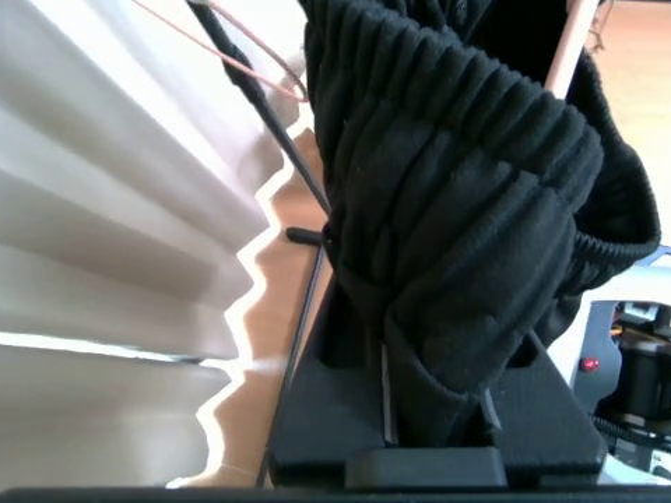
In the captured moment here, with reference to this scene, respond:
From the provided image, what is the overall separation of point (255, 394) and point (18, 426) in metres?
0.625

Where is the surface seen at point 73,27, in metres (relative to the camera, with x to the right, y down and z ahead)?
(-0.356, -0.307, 0.646)

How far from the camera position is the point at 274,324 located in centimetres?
134.0

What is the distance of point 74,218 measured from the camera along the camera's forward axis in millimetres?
727

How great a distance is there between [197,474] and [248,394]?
22.8 cm

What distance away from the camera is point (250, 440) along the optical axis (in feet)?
4.113

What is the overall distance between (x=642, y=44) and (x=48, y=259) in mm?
1677

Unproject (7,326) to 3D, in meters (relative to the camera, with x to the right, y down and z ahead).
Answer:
(-0.445, 0.102, 0.651)

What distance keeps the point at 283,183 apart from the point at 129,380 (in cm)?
75.6

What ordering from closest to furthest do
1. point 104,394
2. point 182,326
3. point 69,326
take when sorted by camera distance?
point 69,326, point 104,394, point 182,326

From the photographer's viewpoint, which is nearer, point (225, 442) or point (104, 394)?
point (104, 394)

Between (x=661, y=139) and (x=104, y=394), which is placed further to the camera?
(x=661, y=139)

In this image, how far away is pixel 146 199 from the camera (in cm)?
96.1

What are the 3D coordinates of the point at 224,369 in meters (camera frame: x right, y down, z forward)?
(-0.301, 0.323, 1.266)

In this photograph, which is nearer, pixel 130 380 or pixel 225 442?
pixel 130 380

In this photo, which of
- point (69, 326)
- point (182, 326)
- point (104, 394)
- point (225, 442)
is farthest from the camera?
point (225, 442)

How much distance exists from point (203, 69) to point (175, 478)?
931 mm

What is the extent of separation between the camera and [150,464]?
102.4 centimetres

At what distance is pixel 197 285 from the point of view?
1126mm

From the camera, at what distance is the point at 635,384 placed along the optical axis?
2.933 ft

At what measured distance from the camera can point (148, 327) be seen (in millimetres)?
946

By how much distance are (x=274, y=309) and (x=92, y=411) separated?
0.558 meters

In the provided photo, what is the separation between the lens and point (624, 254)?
17.0 cm
